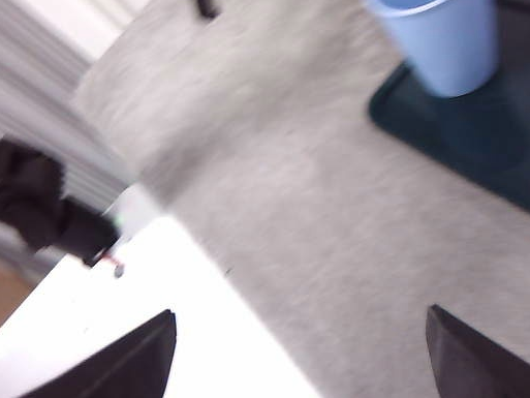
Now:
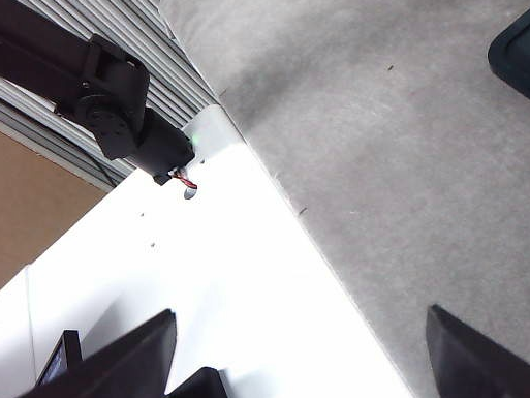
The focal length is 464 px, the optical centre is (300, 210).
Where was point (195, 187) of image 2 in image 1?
[123, 265]
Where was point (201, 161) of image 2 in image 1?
[128, 239]
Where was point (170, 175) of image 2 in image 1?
[99, 256]
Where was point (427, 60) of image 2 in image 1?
[320, 121]
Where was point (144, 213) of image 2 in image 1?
[75, 298]
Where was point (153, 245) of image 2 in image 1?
[87, 329]
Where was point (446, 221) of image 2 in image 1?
[354, 261]
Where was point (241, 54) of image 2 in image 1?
[156, 134]
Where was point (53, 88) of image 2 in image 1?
out of view
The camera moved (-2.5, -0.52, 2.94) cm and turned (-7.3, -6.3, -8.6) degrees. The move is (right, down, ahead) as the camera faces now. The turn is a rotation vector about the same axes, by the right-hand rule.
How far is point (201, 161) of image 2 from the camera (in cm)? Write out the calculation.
In image 1: (128, 239)
Lens distortion: small
With the camera's turn undone = (128, 239) rotated by (7.3, 6.3, 8.6) degrees = (185, 158)
Parallax in x = 185 − 201 = -16 px
Pixels from centre = 185 − 300 = -115 px
Depth = (focal length × move right − pixels from centre × move ahead) / parallax = (464 × (-2.5) − (-115) × 2.94) / (-16) = (-1160 − (-338.1)) / (-16) = -821.9 / (-16) = 51.4 cm
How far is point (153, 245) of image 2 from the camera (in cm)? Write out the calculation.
In image 1: (87, 329)
Lens distortion: small
With the camera's turn undone = (87, 329) rotated by (7.3, 6.3, 8.6) degrees = (139, 237)
Parallax in x = 139 − 153 = -14 px
Pixels from centre = 139 − 300 = -161 px
Depth = (focal length × move right − pixels from centre × move ahead) / parallax = (464 × (-2.5) − (-161) × 2.94) / (-14) = (-1160 − (-473.34)) / (-14) = -686.66 / (-14) = 49.0 cm
